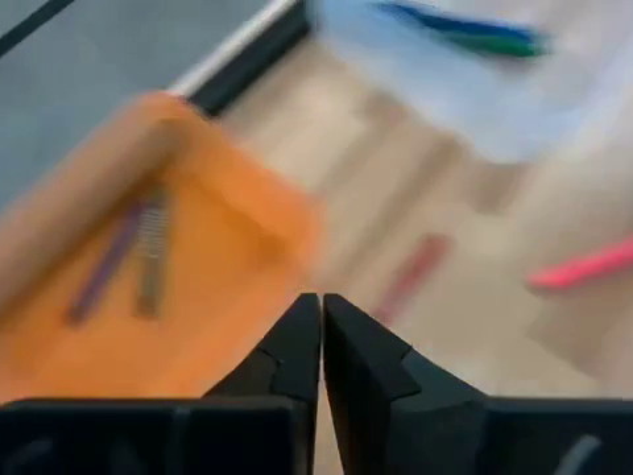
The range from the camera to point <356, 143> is 11.0 inches.
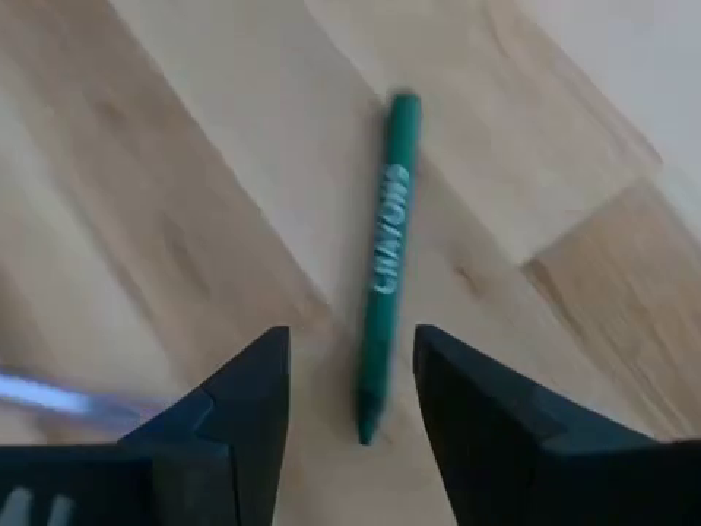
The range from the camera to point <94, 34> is 5.4 inches.
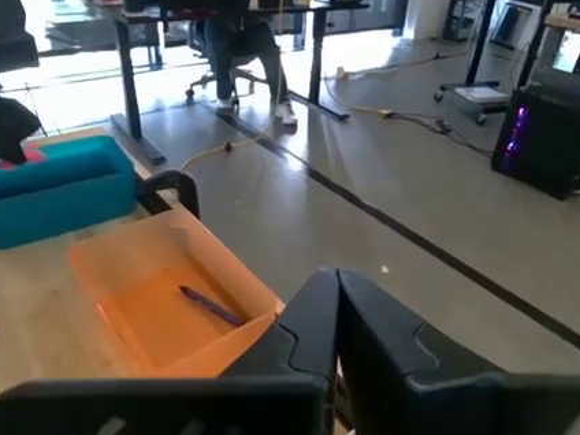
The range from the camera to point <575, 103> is 88.7 inches.
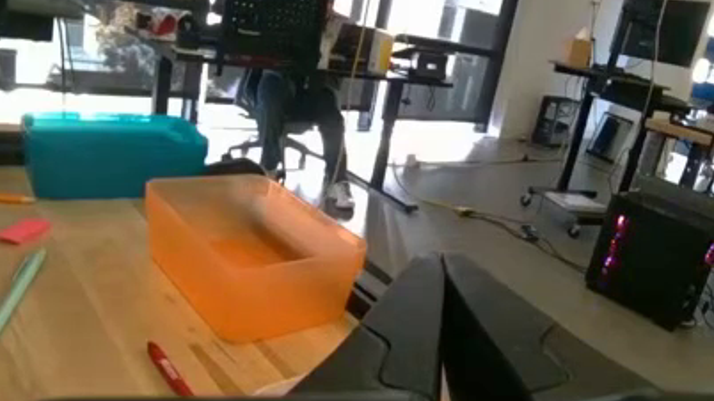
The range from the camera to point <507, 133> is 216.6 inches.
